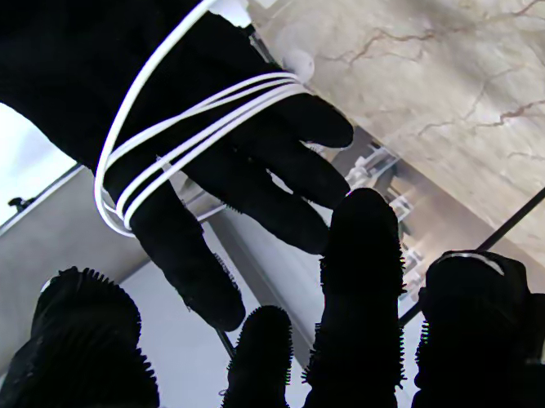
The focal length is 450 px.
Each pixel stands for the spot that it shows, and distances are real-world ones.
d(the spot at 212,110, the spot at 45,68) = 2.4 inches
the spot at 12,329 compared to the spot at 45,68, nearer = the spot at 45,68
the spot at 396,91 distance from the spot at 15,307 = 33.1 inches
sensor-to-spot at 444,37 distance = 13.2 inches
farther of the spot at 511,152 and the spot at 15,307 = the spot at 15,307
